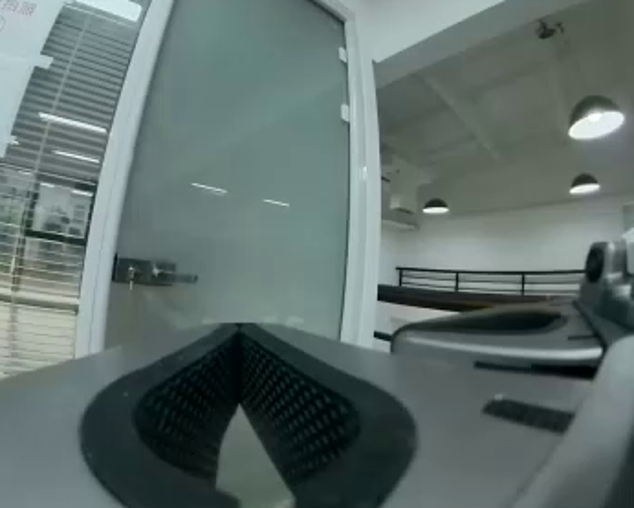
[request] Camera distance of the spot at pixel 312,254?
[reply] It's roughly 44 inches from the lens.
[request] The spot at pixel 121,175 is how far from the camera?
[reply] About 21 inches.
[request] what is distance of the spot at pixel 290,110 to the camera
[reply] It's about 39 inches away.
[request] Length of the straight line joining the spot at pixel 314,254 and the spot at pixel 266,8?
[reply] I'd say 42 inches.
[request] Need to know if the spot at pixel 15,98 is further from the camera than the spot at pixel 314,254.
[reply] no
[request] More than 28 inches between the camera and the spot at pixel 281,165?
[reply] yes
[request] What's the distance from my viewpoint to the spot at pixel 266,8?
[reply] It's 35 inches away.
